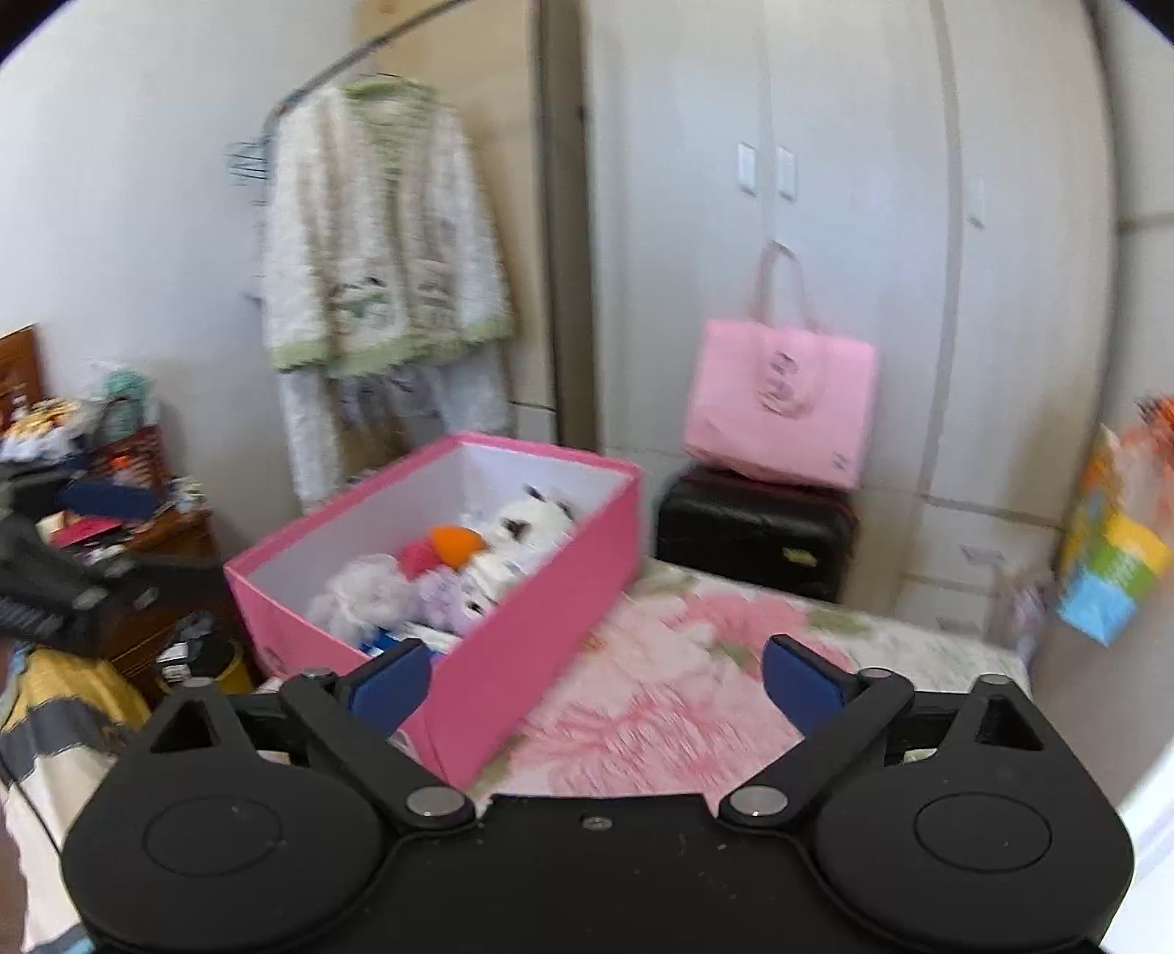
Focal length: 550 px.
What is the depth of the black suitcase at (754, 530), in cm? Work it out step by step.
Actual size ≈ 35.0 cm
Opposite edges: (658, 511), (852, 550)
Size in the image = √((852 - 658)² + (550 - 511)²) = 198 px
Depth = focal length · actual size / size in the image = 550 · 35.0 / 198 = 97.2 cm
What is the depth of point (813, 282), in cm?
87.0
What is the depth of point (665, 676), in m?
0.397
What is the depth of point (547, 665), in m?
0.372
